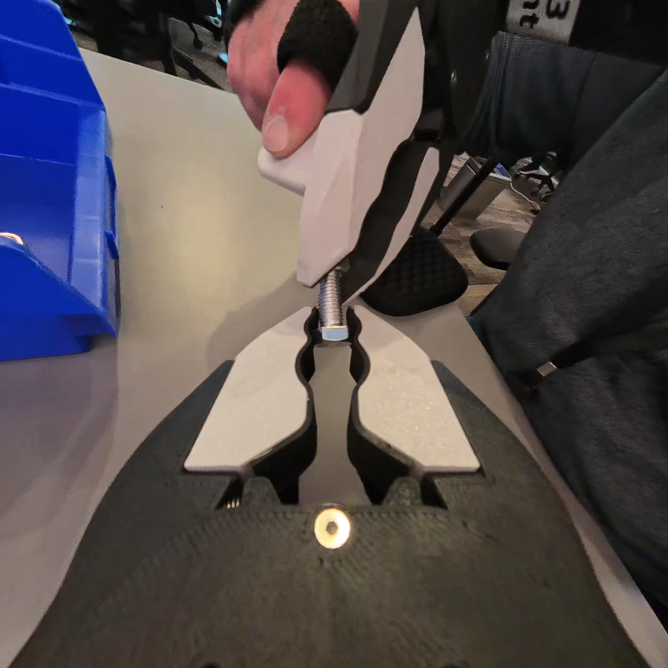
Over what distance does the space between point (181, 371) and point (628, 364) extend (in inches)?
13.53

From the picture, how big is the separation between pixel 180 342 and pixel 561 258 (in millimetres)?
328

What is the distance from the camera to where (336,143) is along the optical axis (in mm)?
89

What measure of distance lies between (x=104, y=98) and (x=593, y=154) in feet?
1.619

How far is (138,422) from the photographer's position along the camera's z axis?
6.50 inches

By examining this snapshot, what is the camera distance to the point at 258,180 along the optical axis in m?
0.337

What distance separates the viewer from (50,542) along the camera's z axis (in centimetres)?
12.8

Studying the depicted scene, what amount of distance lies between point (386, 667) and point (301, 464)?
1.68 inches

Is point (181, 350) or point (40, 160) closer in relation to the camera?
point (181, 350)

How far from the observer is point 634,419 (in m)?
0.225

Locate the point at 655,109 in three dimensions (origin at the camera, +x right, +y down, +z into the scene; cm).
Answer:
(24.5, -17.1, 21.4)

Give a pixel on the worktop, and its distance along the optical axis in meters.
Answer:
[188, 216], 0.264 meters

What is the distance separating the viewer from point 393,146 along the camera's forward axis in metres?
0.103

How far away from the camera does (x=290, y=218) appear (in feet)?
1.055

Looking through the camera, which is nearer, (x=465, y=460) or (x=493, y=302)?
(x=465, y=460)

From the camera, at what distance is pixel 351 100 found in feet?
0.280

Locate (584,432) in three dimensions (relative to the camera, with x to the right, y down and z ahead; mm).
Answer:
(216, 85, 242)

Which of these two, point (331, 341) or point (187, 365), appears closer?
point (331, 341)

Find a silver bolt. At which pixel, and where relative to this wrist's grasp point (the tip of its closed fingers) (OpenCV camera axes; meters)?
(331,307), offset (-0.001, 0.000, -0.033)
